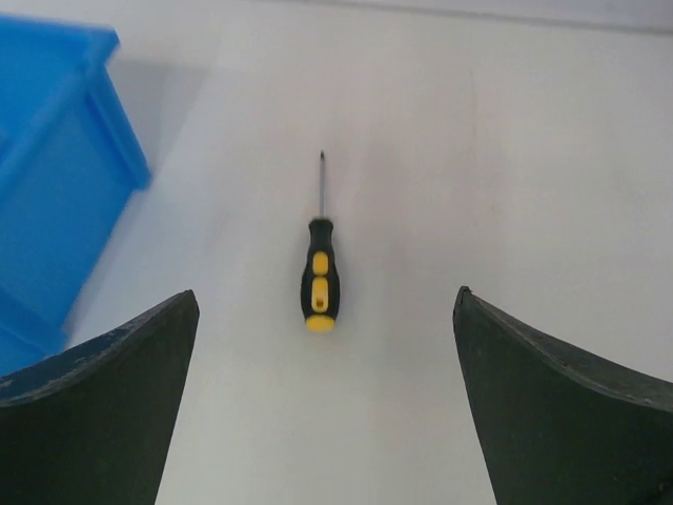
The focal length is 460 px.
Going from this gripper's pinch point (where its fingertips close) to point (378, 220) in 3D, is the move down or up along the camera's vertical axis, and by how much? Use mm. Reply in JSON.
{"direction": "up", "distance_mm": 41}

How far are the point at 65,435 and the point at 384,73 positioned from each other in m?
0.42

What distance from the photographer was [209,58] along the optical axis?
0.43m

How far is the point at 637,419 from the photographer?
62 mm

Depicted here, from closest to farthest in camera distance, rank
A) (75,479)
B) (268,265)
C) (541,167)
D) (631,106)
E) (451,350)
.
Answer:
(75,479) → (451,350) → (268,265) → (541,167) → (631,106)

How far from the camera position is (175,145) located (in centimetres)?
37.6

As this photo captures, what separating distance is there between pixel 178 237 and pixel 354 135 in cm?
16.8

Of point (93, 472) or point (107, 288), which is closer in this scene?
point (93, 472)

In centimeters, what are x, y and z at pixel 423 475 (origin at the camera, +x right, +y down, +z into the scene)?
(4.9, 12.5, 25.4)

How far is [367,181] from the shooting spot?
0.36 m

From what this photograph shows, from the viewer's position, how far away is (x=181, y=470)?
251mm

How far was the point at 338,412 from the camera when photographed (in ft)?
0.89

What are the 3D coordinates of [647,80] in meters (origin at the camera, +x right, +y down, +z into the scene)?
(0.296, -0.164, 0.432)

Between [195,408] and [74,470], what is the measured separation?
205 mm

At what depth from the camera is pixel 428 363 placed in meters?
0.29

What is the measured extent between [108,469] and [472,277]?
10.68 inches

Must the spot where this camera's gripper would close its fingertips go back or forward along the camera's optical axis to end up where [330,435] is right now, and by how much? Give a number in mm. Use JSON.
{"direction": "forward", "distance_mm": 114}

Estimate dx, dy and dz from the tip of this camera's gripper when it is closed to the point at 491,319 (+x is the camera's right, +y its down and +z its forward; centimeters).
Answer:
(4.4, 0.0, -3.2)

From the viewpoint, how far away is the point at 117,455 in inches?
3.59

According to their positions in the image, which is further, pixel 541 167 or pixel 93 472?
pixel 541 167

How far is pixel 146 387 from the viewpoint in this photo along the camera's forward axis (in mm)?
106

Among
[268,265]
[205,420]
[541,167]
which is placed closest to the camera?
[205,420]

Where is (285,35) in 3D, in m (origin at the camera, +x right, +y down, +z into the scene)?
(-0.052, -0.219, 0.455)

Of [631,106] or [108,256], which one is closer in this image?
[108,256]

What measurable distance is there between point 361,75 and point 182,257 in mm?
240

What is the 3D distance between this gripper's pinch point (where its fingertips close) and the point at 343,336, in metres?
0.15

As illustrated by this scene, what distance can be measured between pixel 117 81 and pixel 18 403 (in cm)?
42.7
